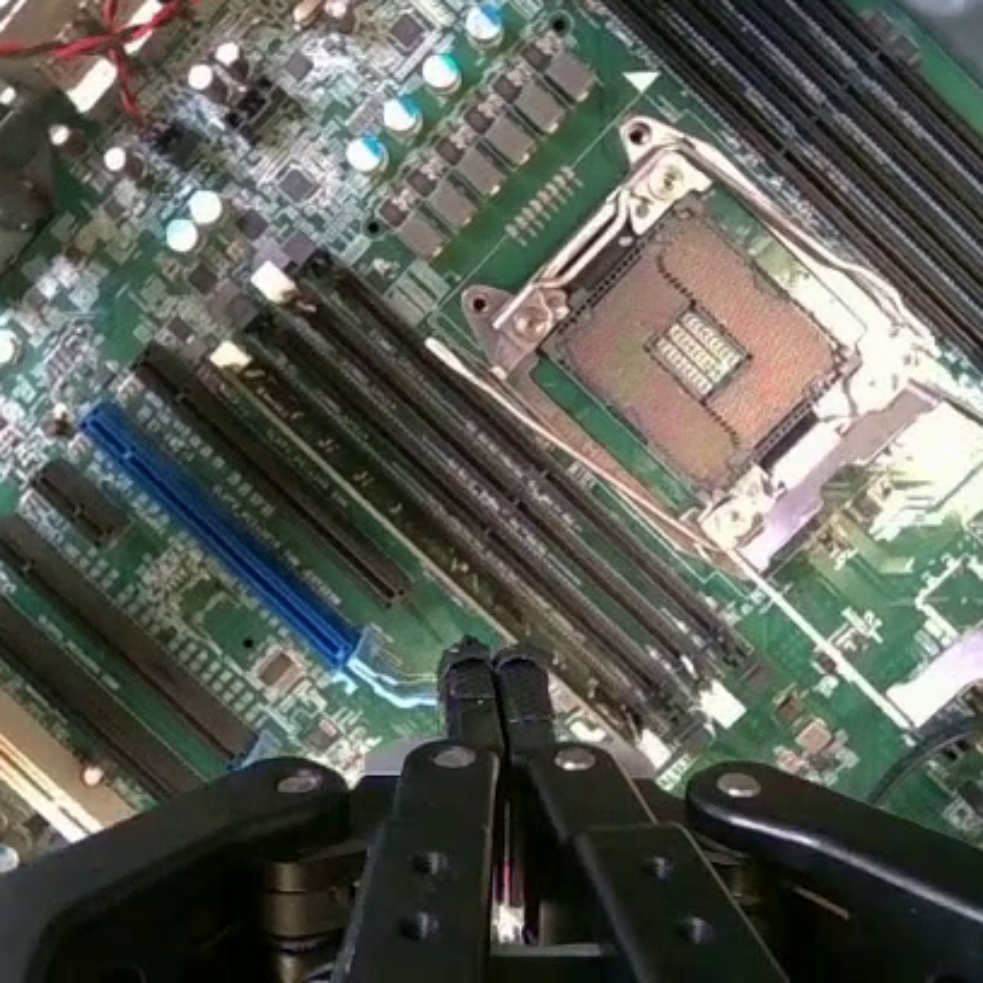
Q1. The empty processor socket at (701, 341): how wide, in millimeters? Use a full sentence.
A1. The empty processor socket at (701, 341) is approximately 58 millimeters in width.

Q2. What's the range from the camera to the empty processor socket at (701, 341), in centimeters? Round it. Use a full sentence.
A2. Along the camera's viewing axis, the empty processor socket at (701, 341) is 23 centimeters out.

